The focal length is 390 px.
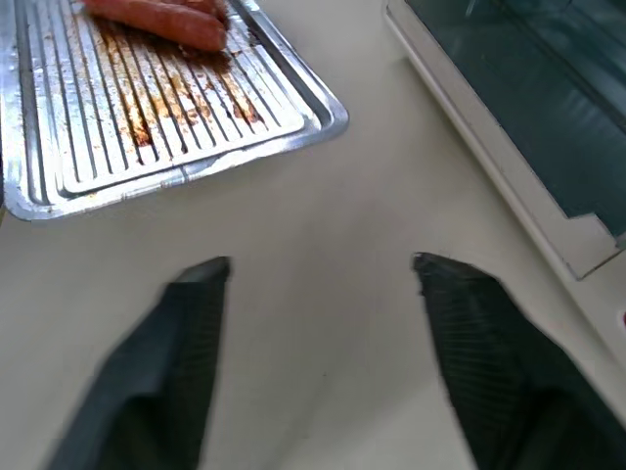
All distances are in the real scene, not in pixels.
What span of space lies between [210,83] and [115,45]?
0.07 meters

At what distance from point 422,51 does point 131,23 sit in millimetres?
196

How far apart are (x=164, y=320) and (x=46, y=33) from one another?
0.28m

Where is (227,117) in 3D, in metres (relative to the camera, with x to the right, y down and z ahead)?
(-0.047, -0.068, 0.225)

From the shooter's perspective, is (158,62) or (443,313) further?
(158,62)

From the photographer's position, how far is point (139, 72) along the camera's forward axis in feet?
0.79

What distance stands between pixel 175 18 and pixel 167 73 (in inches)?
1.45

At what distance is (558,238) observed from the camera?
19.5 cm

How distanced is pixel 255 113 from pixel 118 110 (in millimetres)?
78

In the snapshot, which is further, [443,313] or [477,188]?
[477,188]

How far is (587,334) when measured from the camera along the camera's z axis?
0.20m

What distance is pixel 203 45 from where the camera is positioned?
25.1 centimetres

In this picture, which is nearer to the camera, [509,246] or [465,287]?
[465,287]

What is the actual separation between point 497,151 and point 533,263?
6.7 cm

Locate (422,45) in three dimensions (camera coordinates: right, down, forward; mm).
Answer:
(76, -127, 257)

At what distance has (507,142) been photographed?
217mm

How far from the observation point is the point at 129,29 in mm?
263

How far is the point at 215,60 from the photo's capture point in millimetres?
253

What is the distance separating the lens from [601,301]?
18.1 centimetres

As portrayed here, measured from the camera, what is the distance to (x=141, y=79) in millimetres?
237

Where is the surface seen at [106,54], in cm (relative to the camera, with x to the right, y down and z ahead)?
(-13.1, -11.6, 24.6)
